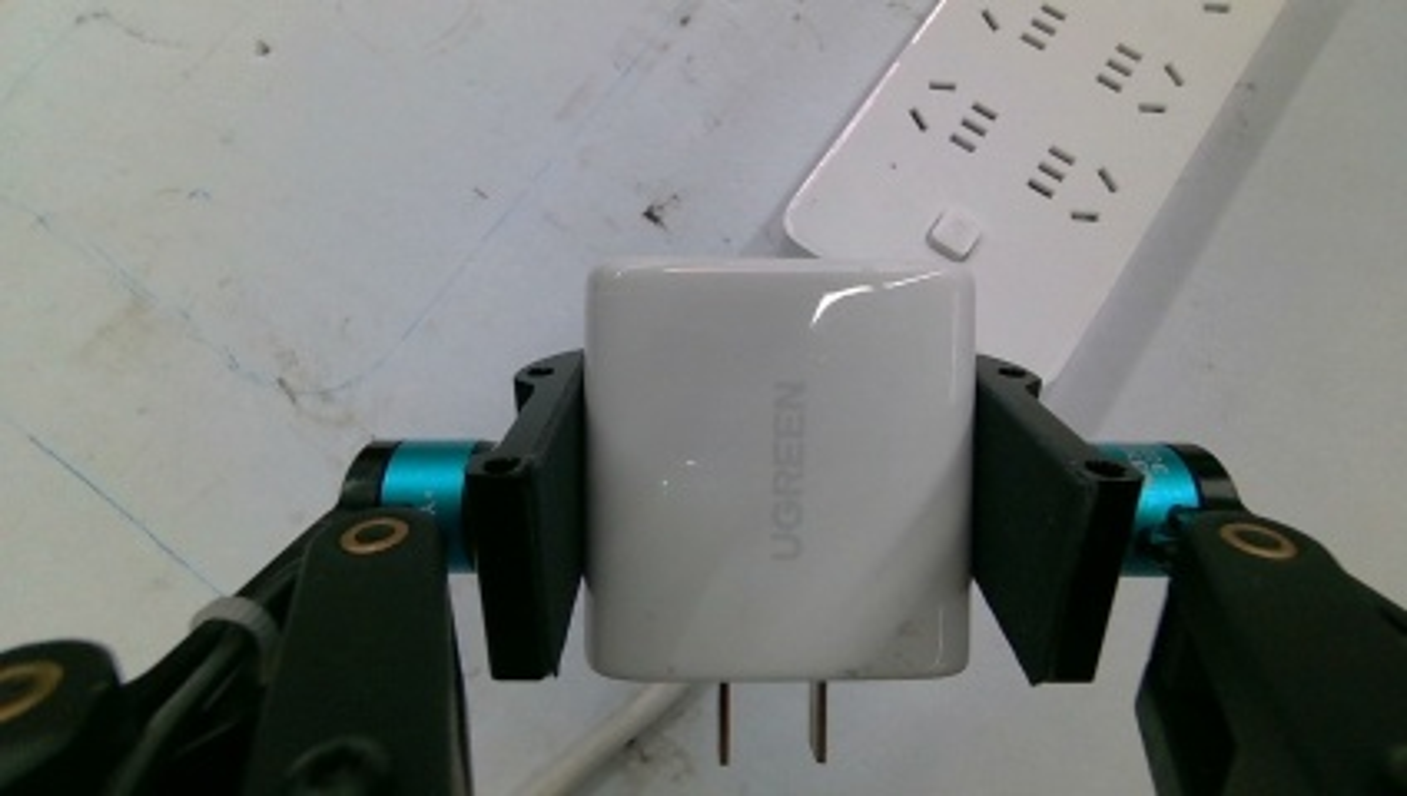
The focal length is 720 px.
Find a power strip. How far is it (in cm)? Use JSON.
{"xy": [1010, 157], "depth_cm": 20.4}
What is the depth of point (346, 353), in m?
0.225
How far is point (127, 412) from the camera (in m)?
0.222
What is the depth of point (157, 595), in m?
0.208
